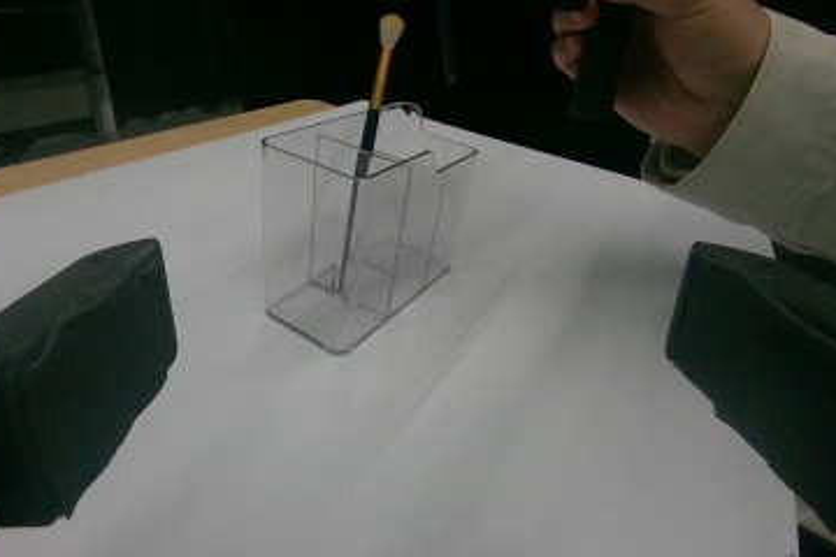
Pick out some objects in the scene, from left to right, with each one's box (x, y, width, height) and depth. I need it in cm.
- clear plastic organizer: [262, 104, 216, 249]; 23.2 cm
- makeup brush: [337, 14, 67, 276]; 28.6 cm

